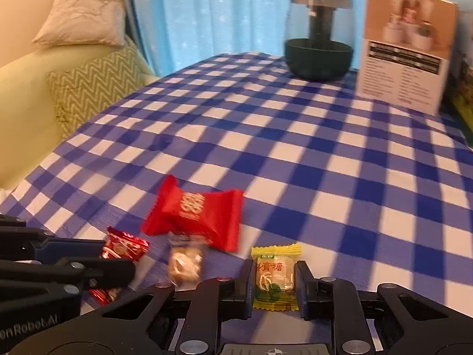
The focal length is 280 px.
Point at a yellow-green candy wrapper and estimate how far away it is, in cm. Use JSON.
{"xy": [275, 275], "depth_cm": 13.1}
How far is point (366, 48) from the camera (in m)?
0.340
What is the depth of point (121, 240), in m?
0.158
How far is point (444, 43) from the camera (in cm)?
28.1
